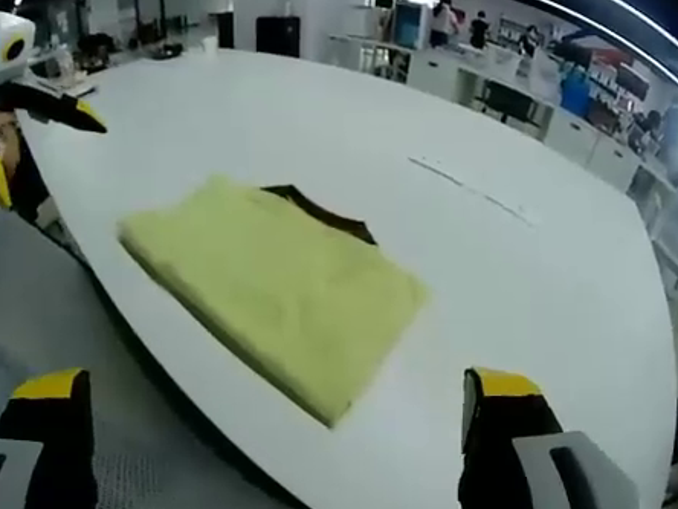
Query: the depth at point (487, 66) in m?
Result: 1.92
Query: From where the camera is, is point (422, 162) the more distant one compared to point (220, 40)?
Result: Nope.
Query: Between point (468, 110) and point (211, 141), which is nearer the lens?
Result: point (211, 141)
